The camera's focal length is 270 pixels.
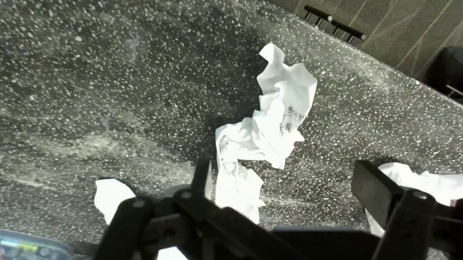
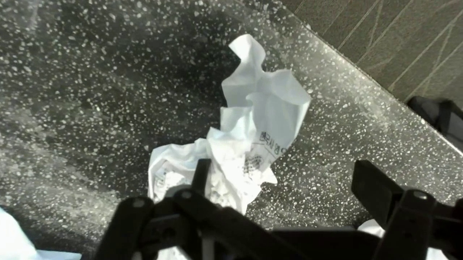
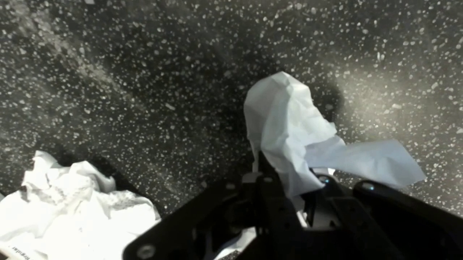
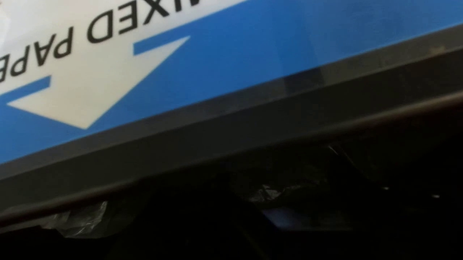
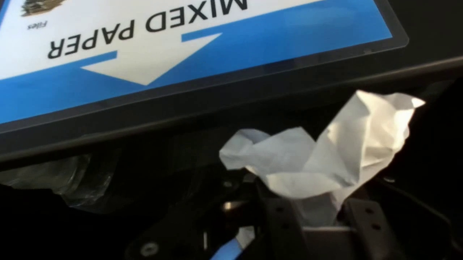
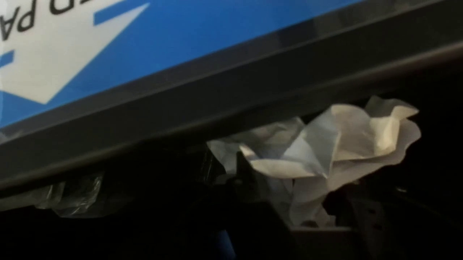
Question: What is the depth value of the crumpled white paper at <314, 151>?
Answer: Looks like 0.120 m.

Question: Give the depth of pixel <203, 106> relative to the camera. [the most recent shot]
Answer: Pixel <203, 106> sits about 0.087 m away.

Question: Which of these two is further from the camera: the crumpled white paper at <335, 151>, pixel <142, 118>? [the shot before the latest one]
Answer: That's pixel <142, 118>.

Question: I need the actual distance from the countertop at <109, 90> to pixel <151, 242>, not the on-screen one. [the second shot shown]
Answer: Best guess: 0.115 m.

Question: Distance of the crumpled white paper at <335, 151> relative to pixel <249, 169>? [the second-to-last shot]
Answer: Approximately 0.041 m.

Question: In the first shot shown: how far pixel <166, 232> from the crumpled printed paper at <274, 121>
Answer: Somewhere around 0.149 m.

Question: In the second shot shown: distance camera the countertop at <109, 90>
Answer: Maybe 0.181 m.

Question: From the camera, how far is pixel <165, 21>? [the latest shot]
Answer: 0.099 m or so.

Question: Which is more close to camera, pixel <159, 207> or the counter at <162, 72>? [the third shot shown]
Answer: That's the counter at <162, 72>.

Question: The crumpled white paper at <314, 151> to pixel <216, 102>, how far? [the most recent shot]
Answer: 0.058 m

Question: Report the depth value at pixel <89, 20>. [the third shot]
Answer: It's roughly 0.155 m from the lens.

